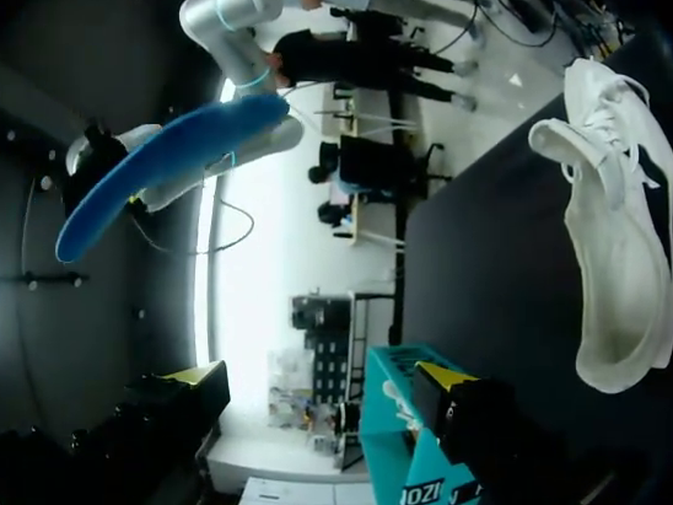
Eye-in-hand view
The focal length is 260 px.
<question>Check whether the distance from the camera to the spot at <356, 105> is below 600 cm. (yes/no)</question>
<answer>Yes.</answer>
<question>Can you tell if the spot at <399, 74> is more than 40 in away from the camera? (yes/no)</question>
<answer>Yes.</answer>
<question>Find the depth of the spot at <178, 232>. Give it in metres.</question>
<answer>Close to 2.810 m.</answer>
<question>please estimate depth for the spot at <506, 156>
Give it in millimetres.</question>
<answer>Maybe 332 mm.</answer>
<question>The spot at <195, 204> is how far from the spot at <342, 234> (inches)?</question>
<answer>That's roughly 68.0 in.</answer>
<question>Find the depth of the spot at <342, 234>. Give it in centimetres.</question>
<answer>274.2 cm from the camera.</answer>
